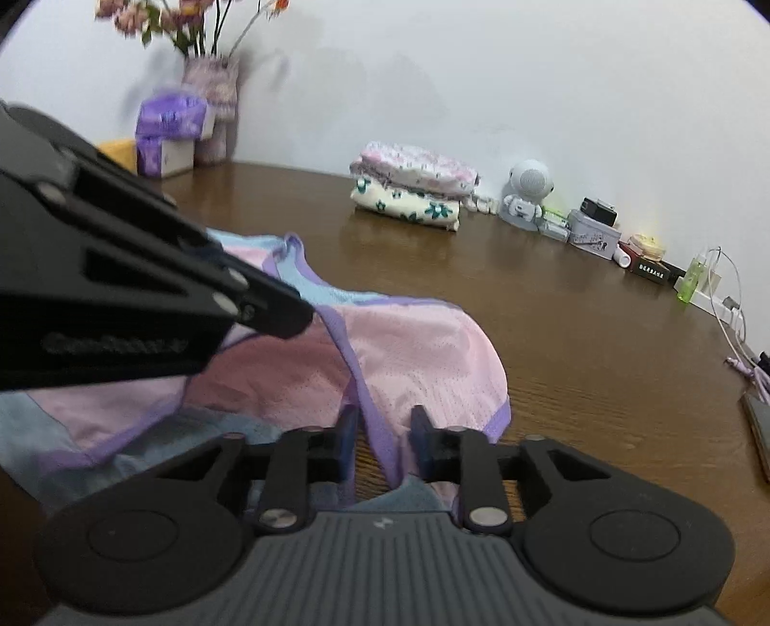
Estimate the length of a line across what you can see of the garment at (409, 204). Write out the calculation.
Physical size ≈ 14.9 cm
Opposite edges: (353, 189), (458, 218)
Apparent size = √((458 - 353)² + (218 - 189)²) = 109 px
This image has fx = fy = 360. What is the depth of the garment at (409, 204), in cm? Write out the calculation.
Depth = focal length × physical size / apparent size = 360 × 14.9 / 109 = 49.2 cm
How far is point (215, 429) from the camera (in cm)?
15.7
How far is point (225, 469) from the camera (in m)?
0.069
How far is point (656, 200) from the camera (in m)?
0.587
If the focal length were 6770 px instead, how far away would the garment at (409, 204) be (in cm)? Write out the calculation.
Depth = focal length × physical size / apparent size = 6770 × 14.9 / 109 = 925.4 cm
